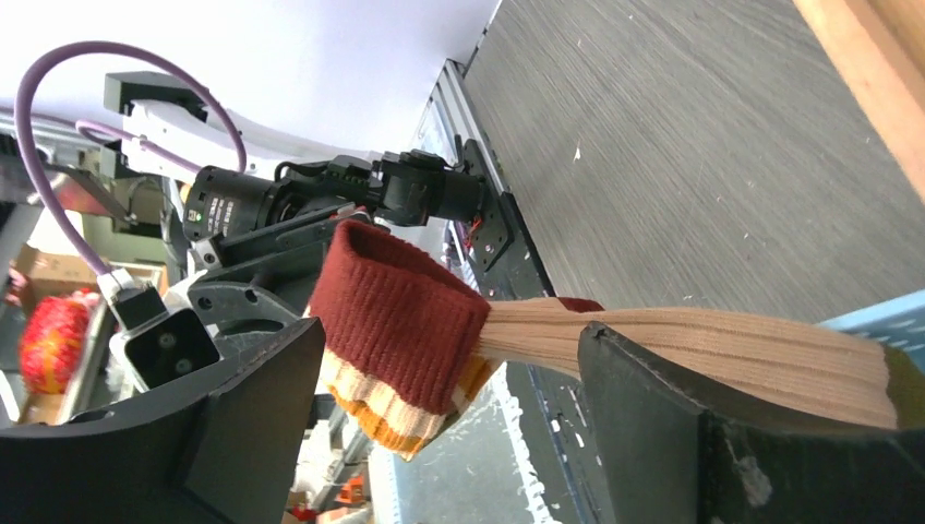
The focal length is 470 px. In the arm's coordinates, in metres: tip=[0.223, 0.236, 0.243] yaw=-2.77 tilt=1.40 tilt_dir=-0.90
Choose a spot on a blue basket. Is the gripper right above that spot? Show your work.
Blue basket: pixel (888, 322)
Spot straight below the gripper: (460, 326)
Offset right in the picture: about 0.061 m
Offset up in the picture: about 0.005 m
Picture right, in the arm's axes = (cos(yaw), sin(yaw)) = (cos(-2.77), sin(-2.77)) = (-0.932, -0.363)
Picture up, in the arm's axes = (-sin(yaw), cos(yaw)) = (0.363, -0.932)
Move = offset right * picture right + offset up * picture up = 0.061 * (-0.932, -0.363) + 0.005 * (0.363, -0.932) = (-0.055, -0.027) m
Goal = tip + move = (0.223, 0.236) + (-0.055, -0.027) = (0.168, 0.209) m
Distance to move = sqrt((-0.055)^2 + (-0.027)^2) = 0.061 m
Lined up (within 0.02 m)? 0.061 >= 0.02, so no
